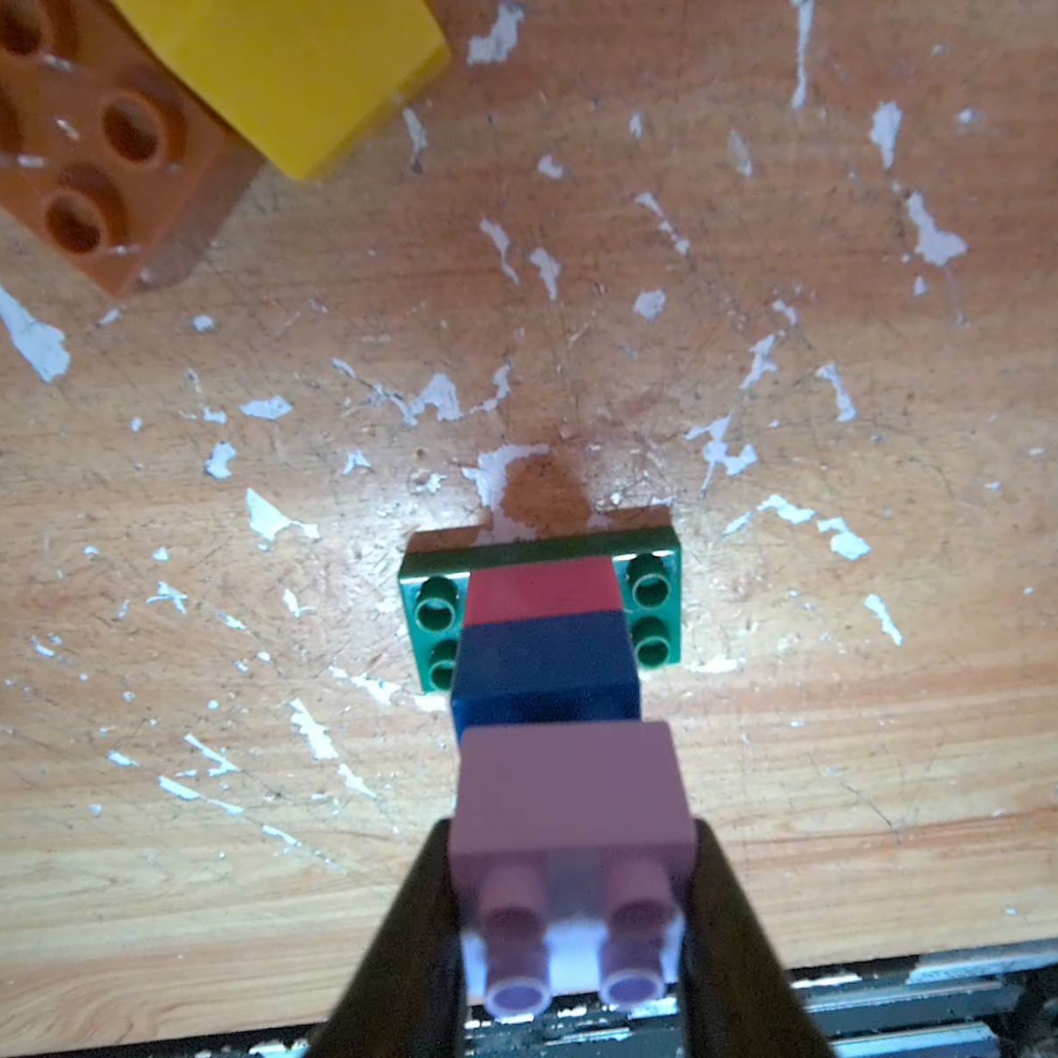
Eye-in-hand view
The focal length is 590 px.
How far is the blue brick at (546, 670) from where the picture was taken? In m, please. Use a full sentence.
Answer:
In camera coordinates, the blue brick at (546, 670) has a depth of 0.100 m.
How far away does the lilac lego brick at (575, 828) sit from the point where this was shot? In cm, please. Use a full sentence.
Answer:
The estimated depth of the lilac lego brick at (575, 828) from the camera is 7.4 cm.
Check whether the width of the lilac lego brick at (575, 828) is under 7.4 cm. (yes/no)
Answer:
Yes
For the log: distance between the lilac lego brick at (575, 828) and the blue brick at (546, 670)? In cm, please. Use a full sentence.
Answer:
distance from the lilac lego brick at (575, 828) to the blue brick at (546, 670) is roughly 2.9 cm
